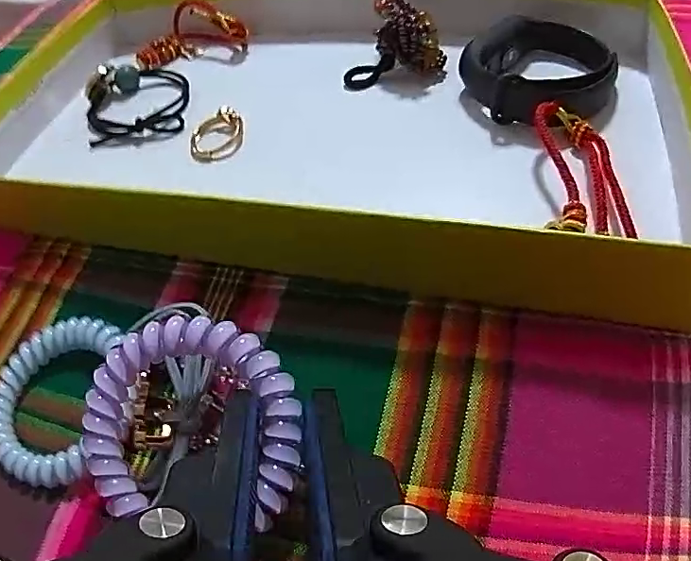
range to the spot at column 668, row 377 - 13 centimeters.
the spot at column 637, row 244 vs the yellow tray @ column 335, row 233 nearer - The spot at column 637, row 244.
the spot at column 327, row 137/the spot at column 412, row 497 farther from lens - The spot at column 327, row 137.
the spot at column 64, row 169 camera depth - 22 centimeters.
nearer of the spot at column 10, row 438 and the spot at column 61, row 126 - The spot at column 10, row 438.
